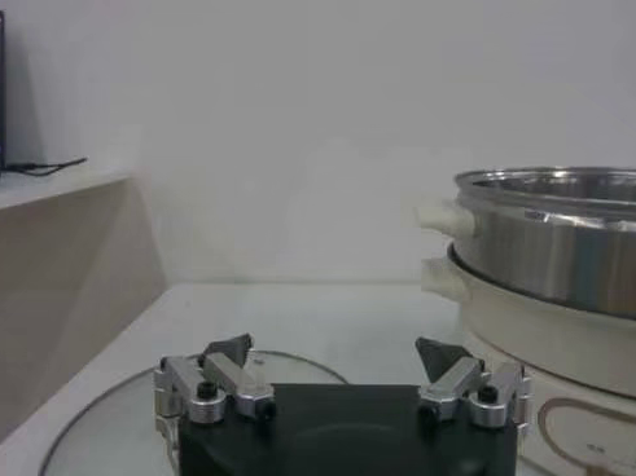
From the camera's viewpoint, the farther of the surface at (22,303) and the surface at (569,401) is the surface at (22,303).
The surface at (258,23) sits 67 cm from the camera.
Of the surface at (238,274) and the surface at (508,220), the camera is farther from the surface at (238,274).
The camera sees the surface at (301,167) at a depth of 71 cm.
The depth of the surface at (21,401) is 85 cm.
